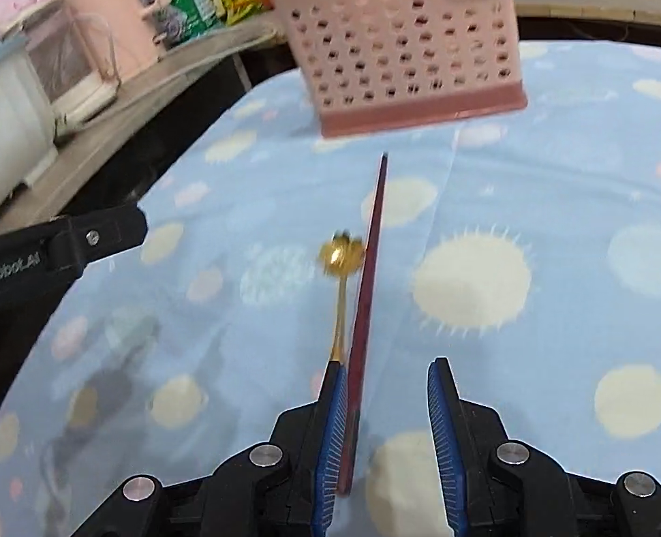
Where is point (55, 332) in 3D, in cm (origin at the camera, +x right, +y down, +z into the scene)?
(-25.3, 5.6, 32.3)

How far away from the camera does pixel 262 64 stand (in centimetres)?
76.2

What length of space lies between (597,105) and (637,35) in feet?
1.00

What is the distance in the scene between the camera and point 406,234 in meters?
0.25

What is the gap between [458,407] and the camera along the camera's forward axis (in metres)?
0.09

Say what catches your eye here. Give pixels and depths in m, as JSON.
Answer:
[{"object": "chopstick", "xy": [367, 303], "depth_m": 0.226}]

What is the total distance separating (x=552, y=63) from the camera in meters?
0.36

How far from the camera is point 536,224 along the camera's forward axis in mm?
219

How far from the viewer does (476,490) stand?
67mm

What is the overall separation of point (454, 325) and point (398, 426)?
0.189 feet

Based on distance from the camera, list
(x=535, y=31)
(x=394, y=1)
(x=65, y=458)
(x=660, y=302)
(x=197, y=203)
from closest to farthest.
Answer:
(x=660, y=302) < (x=65, y=458) < (x=394, y=1) < (x=197, y=203) < (x=535, y=31)

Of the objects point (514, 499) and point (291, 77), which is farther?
point (291, 77)

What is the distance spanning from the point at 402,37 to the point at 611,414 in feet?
0.95

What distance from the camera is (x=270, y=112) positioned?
46.8 centimetres

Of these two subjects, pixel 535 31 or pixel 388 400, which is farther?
pixel 535 31

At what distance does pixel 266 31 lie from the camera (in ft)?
2.05

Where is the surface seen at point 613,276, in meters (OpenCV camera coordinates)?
(0.142, 0.004, 0.179)

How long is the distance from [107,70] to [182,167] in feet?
1.27
